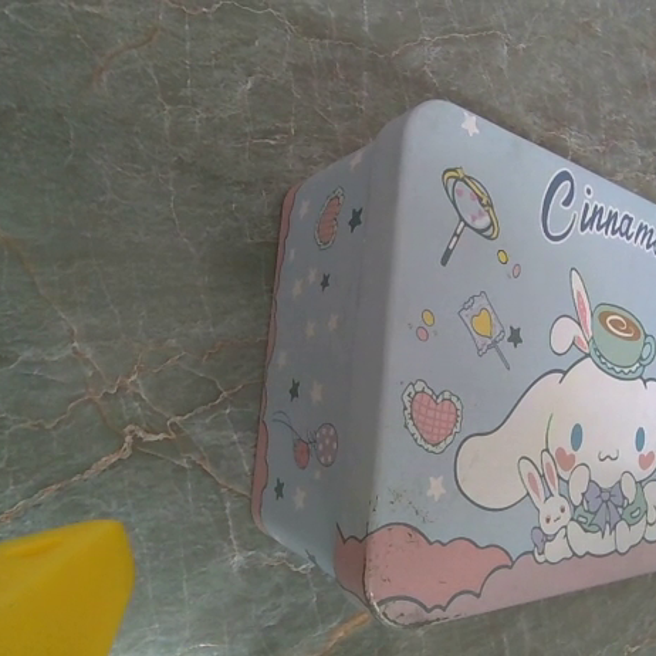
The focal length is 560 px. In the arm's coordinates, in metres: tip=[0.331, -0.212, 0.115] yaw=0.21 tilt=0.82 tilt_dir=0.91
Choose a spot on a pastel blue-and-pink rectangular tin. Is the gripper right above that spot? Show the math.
Pastel blue-and-pink rectangular tin: at (521, 327)
Where the gripper would land: (203, 466)
Gap right in the picture ≈ 0.062 m
Gap up in the picture ≈ 0.040 m
Picture right, in the arm's axes = (cos(yaw), sin(yaw)) = (cos(0.21), sin(0.21)) = (0.978, 0.208)
Picture up, in the arm's axes = (-sin(yaw), cos(yaw)) = (-0.208, 0.978)
Move = gap right × picture right + gap up × picture up = 0.062 × (0.978, 0.208) + 0.040 × (-0.208, 0.978) = (0.052, 0.052) m
New position = tip + move = (0.331, -0.212) + (0.052, 0.052) = (0.383, -0.160) m
Length of the move = √(0.052² + 0.052²) = 0.074 m
Lined up (within 0.02 m)? 0.074 ≥ 0.02, so no
